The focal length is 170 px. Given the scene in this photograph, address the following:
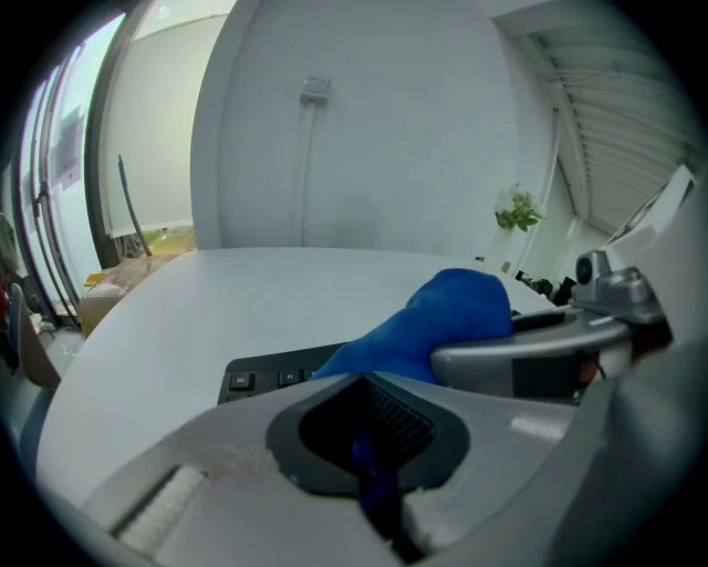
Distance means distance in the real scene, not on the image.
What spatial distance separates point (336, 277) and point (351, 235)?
0.346m

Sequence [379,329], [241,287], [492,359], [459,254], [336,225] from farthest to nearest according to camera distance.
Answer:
[459,254] → [336,225] → [241,287] → [379,329] → [492,359]

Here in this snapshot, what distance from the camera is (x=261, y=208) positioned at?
46.2 cm

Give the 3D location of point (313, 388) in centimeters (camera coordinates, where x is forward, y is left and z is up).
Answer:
(8.3, 2.5, -5.6)

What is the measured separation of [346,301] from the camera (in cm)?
25.3

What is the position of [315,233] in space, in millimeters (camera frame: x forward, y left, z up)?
(568, 149, 194)

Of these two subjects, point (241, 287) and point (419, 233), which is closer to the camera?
point (241, 287)

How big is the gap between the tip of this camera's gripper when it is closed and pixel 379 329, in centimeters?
2.6

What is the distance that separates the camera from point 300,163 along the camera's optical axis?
1.428 feet

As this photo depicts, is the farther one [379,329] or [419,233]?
[419,233]

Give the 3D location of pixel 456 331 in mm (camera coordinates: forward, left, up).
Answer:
(91, -60, -27)

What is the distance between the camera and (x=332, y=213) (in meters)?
0.552

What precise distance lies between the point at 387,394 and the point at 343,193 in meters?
0.595

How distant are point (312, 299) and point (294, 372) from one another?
14.0 cm

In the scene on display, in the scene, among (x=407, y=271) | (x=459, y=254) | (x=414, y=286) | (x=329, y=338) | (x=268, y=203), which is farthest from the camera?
(x=459, y=254)

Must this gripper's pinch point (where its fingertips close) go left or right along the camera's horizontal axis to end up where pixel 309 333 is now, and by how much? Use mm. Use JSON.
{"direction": "left", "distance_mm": 64}

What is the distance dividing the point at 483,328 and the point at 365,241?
0.601 meters

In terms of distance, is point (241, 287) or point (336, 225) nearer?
point (241, 287)

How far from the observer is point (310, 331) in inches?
7.38

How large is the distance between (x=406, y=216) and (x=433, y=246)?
229mm

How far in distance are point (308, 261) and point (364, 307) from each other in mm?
194

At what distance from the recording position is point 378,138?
0.461 meters

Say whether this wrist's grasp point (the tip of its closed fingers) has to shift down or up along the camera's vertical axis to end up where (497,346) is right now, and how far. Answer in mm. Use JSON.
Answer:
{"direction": "up", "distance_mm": 25}

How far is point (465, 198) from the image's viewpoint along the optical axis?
0.688 meters

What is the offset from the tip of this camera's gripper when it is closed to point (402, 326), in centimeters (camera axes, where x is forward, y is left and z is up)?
(0.4, -2.3, 2.6)

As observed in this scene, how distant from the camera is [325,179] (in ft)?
1.602

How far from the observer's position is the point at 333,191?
0.514 m
